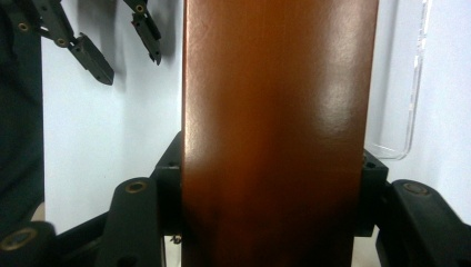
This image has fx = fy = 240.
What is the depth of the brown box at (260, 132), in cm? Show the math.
Actual span: about 5.1 cm
Endpoints: (182, 131), (363, 134)
Span in pixels = sqrt((363 - 182)^2 + (134 - 131)^2) = 181 px
Distance = focal length * actual span / span in pixels = 240 * 5.1 / 181 = 6.8 cm
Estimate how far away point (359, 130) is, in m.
0.068
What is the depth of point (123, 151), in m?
0.241
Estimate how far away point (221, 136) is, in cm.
6.8
